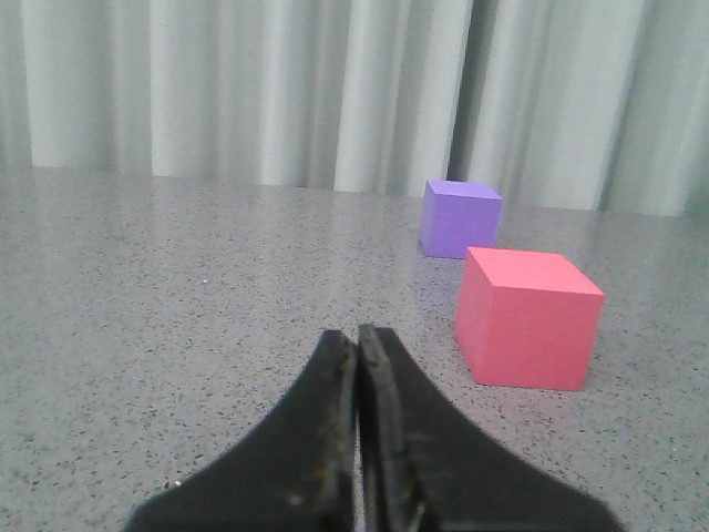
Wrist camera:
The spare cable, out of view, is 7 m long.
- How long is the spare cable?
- 7 m long
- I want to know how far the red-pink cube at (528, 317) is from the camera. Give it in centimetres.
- Depth: 29.1 centimeters.
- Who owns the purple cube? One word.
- Unknown
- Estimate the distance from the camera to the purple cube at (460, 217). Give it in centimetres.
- Its depth is about 48.5 centimeters.
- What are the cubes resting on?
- A speckled grey surface
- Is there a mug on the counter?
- No, there is no mug in view.
